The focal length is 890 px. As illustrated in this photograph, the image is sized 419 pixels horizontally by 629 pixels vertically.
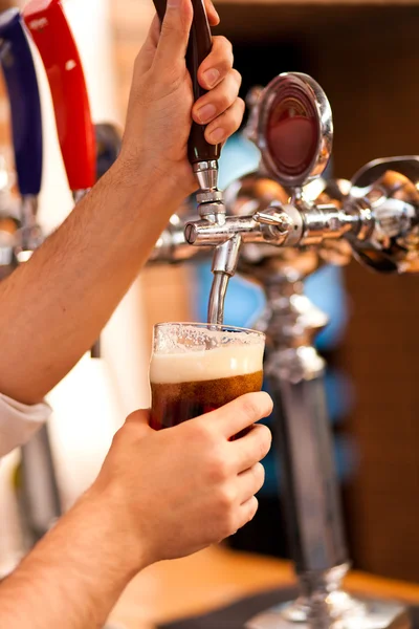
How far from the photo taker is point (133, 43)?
8.40ft

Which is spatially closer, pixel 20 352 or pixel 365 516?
pixel 20 352

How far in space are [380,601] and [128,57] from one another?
1964 millimetres

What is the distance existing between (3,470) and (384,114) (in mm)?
3308

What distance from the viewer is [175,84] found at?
755 millimetres

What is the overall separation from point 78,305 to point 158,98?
24 cm

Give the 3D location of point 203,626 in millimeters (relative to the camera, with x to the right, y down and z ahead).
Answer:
(-7, 361, 1028)

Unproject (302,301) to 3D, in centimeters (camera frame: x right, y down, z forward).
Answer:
(10, -1, 96)

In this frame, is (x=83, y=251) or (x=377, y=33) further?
(x=377, y=33)

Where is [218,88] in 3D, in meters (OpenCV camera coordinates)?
(0.01, -0.19, 0.74)

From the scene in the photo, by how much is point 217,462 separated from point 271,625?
0.39 meters

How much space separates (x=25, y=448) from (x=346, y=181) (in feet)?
1.84

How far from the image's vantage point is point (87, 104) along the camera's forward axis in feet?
2.94

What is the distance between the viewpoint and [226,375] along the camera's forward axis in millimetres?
614

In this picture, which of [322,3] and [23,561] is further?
[322,3]

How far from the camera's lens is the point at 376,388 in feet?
13.4

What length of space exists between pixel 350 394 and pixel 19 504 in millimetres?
3169

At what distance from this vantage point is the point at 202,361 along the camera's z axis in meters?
0.61

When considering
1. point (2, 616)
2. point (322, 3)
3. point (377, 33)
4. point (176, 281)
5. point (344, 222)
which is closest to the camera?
point (2, 616)

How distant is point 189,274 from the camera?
2990mm

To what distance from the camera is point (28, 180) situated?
1.02m

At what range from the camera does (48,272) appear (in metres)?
0.90

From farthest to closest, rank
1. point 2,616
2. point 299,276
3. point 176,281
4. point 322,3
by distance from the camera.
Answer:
point 322,3
point 176,281
point 299,276
point 2,616
